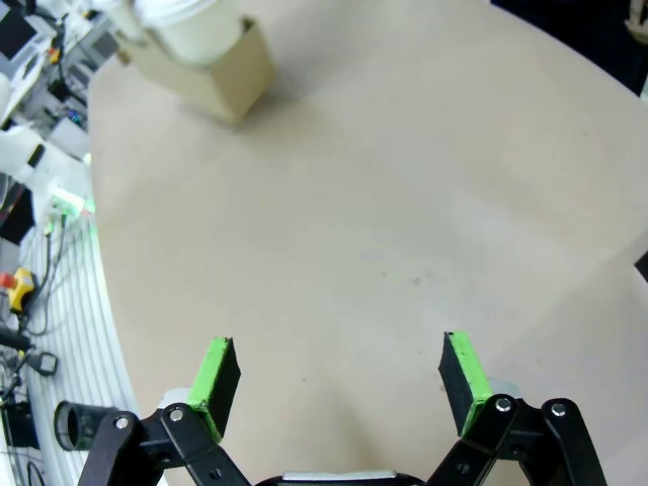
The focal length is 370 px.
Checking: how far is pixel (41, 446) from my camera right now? 543 mm
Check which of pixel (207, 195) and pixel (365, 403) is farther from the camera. pixel (207, 195)
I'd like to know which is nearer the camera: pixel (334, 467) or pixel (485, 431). pixel (485, 431)
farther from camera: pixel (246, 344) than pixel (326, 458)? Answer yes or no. yes
